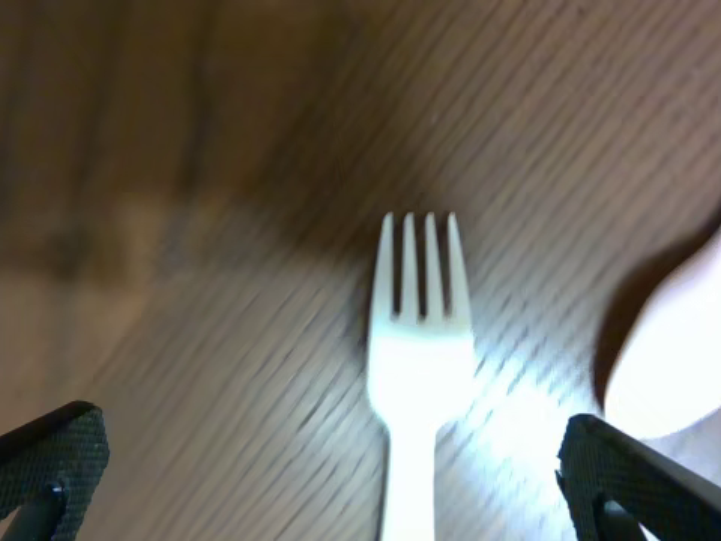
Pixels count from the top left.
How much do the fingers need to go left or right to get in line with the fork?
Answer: Approximately 2.3 centimeters to the right.
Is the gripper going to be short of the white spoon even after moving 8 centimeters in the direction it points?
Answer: No.
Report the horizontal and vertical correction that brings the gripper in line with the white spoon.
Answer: The offset is 9.2 centimeters to the right and 0.1 centimeters up.
